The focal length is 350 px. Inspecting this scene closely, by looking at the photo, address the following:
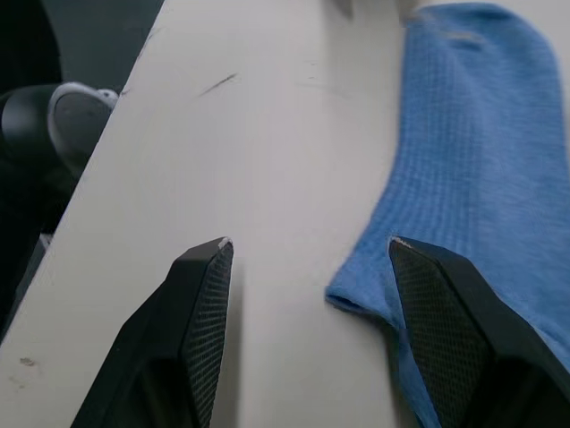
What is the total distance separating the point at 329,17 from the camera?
0.585 ft

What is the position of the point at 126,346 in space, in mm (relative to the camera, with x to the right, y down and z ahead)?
(-28, 24, 61)

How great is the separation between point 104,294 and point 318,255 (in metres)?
0.070

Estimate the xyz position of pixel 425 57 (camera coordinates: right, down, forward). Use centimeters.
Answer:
(6.6, -7.3, 16.1)

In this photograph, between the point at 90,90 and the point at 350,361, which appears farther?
the point at 90,90

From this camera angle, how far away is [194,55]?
0.160 meters

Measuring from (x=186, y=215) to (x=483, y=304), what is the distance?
0.094m

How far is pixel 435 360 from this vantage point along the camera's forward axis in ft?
0.243

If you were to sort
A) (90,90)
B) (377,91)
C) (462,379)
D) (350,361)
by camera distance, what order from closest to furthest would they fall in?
(462,379) < (350,361) < (377,91) < (90,90)

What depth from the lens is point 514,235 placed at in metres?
0.122

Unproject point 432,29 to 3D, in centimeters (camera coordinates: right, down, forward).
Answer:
(7.4, -9.2, 17.1)

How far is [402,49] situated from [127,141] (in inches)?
5.34

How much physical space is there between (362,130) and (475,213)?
5.5 cm

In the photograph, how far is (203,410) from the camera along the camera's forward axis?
6.9 cm

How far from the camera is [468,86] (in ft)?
0.507

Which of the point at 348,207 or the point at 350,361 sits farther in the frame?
the point at 348,207

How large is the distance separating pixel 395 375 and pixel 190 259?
2.70 inches

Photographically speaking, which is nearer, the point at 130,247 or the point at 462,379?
the point at 462,379

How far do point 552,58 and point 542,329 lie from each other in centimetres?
13.9

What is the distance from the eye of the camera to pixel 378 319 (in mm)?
109

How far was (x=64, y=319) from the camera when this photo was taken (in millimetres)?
106

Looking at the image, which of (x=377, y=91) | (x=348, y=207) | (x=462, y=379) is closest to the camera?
(x=462, y=379)

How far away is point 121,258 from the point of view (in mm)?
115
